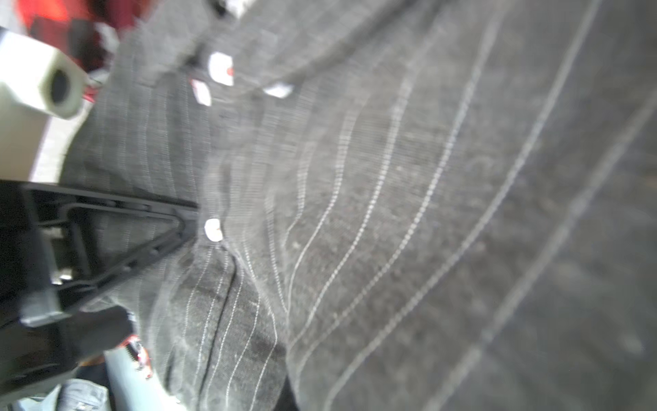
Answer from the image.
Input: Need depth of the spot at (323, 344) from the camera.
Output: I'd say 2.6 inches.
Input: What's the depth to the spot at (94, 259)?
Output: Close to 5.1 inches.
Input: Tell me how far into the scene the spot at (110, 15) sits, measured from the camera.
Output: I'd estimate 9.3 inches.
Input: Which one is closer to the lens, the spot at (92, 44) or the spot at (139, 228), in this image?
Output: The spot at (139, 228) is the nearer one.
